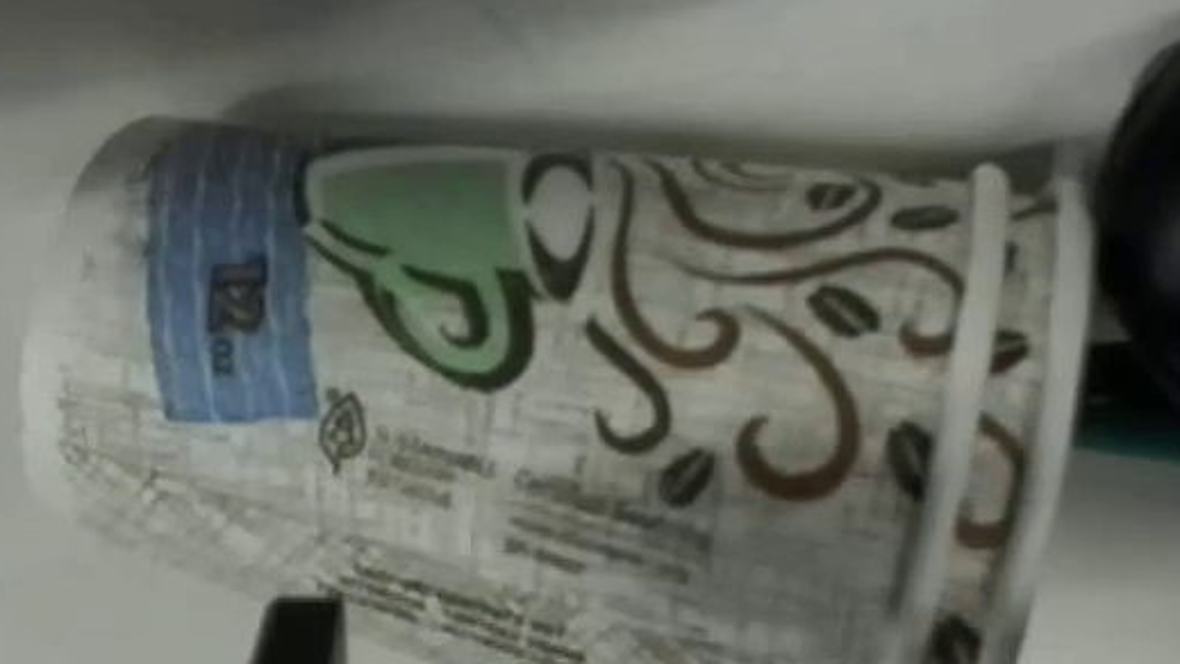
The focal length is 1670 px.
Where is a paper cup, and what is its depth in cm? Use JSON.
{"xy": [542, 396], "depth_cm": 20.0}
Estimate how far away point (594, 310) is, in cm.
20.0
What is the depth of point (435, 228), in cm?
20.8
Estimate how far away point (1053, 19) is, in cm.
20.8
